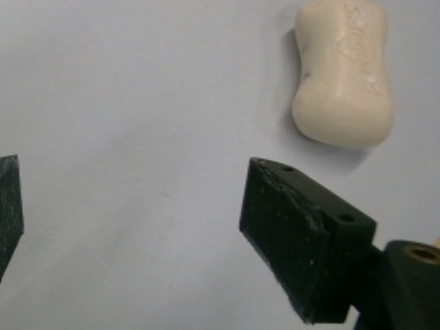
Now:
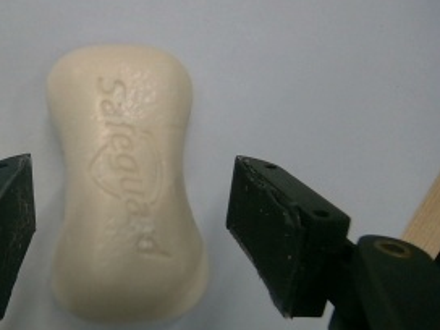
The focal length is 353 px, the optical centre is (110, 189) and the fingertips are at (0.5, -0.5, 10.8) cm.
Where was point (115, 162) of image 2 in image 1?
[353, 45]
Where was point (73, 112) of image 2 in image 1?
[326, 20]
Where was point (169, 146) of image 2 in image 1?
[380, 45]
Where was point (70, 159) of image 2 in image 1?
[317, 45]
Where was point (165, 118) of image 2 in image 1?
[379, 31]
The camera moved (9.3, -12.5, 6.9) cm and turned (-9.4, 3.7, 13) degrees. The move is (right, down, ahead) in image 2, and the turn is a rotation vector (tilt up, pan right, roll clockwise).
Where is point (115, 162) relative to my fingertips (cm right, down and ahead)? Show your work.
Same point in image 1: (353, 45)
Lens distortion: small
Without the rotation = (353, 45) rotated by (9.4, -3.7, -13) degrees = (296, -74)
Parallax in y = -74 - 162 = -236 px
Pixels from centre = -74 - 189 = -263 px
Depth = (focal length * move down - pixels from centre * move ahead) / parallax = (353 * (-12.5) - (-263) * 6.9) / (-236) = (-4412.5 - (-1814.7)) / (-236) = -2597.8 / (-236) = 11.0 cm
Right of the camera = (x - centre x) * depth / focal length = (115 - 110) * 11.0 / 353 = 0.2 cm
Down from the camera = (y - centre y) * depth / focal length = (162 - 189) * 11.0 / 353 = -0.8 cm
Offset = (right, down, depth) - fingertips = (0.2, -0.8, 11.0) - (0.5, -0.5, 10.8) = (-0.3, -0.3, 0.2) cm
Between the fingers? yes
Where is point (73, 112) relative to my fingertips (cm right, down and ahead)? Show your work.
Same point in image 1: (326, 20)
Lens distortion: small
Without the rotation = (326, 20) rotated by (9.4, -3.7, -13) degrees = (265, -97)
Parallax in y = -97 - 112 = -209 px
Pixels from centre = -97 - 189 = -286 px
Depth = (focal length * move down - pixels from centre * move ahead) / parallax = (353 * (-12.5) - (-286) * 6.9) / (-209) = (-4412.5 - (-1973.4)) / (-209) = -2439.1 / (-209) = 11.7 cm
Right of the camera = (x - centre x) * depth / focal length = (73 - 110) * 11.7 / 353 = -1.2 cm
Down from the camera = (y - centre y) * depth / focal length = (112 - 189) * 11.7 / 353 = -2.6 cm
Offset = (right, down, depth) - fingertips = (-1.2, -2.6, 11.7) - (0.5, -0.5, 10.8) = (-1.7, -2.1, 0.9) cm
Between the fingers? no
